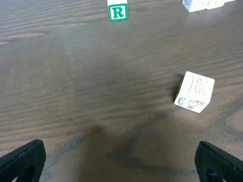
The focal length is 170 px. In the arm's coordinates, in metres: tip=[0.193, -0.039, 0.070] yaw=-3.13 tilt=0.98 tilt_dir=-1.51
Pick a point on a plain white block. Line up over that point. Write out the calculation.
Plain white block: pixel (195, 91)
Spot straight below the gripper: (123, 165)
Error right in the image ≈ 0.076 m
Error up in the image ≈ 0.067 m
Image right, in the arm's axes = (cos(yaw), sin(yaw)) = (cos(-3.13), sin(-3.13)) = (-1.000, -0.012)
Image up, in the arm's axes = (-sin(yaw), cos(yaw)) = (0.012, -1.000)
Move = error right × image right + error up × image up = 0.076 × (-1.000, -0.012) + 0.067 × (0.012, -1.000) = (-0.075, -0.068) m
New position = tip + move = (0.193, -0.039) + (-0.075, -0.068) = (0.118, -0.107) m
Distance to move = √((-0.075)² + (-0.068)²) = 0.101 m
Lined up before the move (within 0.02 m)? 0.101 ≥ 0.02, so no
